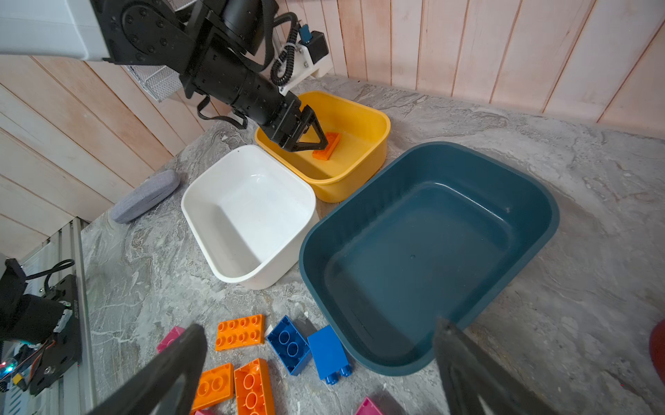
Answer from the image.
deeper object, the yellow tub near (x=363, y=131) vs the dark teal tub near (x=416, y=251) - The yellow tub.
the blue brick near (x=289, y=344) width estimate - 33 mm.
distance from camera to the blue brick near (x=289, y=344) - 258 mm.
